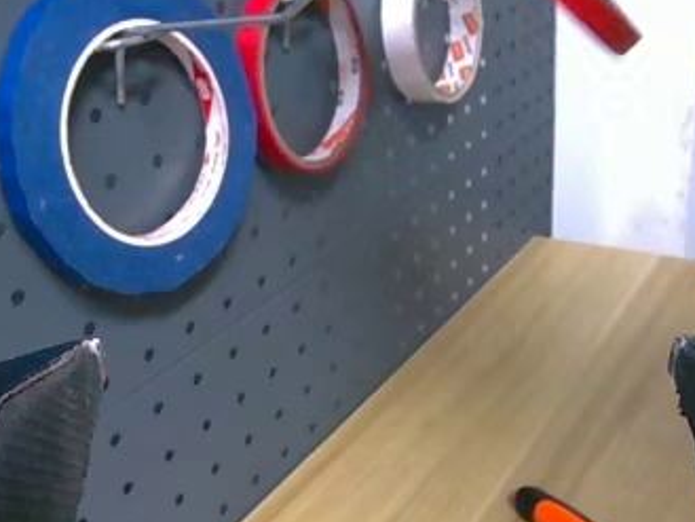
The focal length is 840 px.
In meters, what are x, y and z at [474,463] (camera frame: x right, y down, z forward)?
(0.064, 0.104, 0.423)

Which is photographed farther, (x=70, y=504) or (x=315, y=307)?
(x=315, y=307)

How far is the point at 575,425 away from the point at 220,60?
267mm

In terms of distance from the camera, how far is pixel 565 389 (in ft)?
1.56

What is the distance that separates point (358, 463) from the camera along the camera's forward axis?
0.43 m

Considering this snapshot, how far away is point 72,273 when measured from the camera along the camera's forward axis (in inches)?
11.19

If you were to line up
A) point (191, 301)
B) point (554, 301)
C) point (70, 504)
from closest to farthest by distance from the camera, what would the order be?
point (70, 504) → point (191, 301) → point (554, 301)

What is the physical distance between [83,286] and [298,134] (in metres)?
0.13

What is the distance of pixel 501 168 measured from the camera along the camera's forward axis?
24.50 inches

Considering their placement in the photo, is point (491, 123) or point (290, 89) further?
point (491, 123)

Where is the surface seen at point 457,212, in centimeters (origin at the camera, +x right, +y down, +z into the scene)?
(7.4, -3.3, 57.5)

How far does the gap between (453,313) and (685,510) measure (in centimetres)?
23.0

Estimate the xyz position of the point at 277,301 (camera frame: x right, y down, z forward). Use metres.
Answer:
(-0.036, 0.020, 0.416)

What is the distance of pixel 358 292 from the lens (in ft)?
1.57

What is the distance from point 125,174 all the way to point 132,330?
0.216 feet

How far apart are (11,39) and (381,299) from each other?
0.949ft

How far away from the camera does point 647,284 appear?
585 millimetres

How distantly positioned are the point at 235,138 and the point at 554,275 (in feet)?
1.08

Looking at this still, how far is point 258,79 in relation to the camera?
345 mm

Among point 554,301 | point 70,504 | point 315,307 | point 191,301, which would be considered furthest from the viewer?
point 554,301

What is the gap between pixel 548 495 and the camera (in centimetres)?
38.1

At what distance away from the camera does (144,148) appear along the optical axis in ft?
1.03

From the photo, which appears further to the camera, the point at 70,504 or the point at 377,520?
the point at 377,520
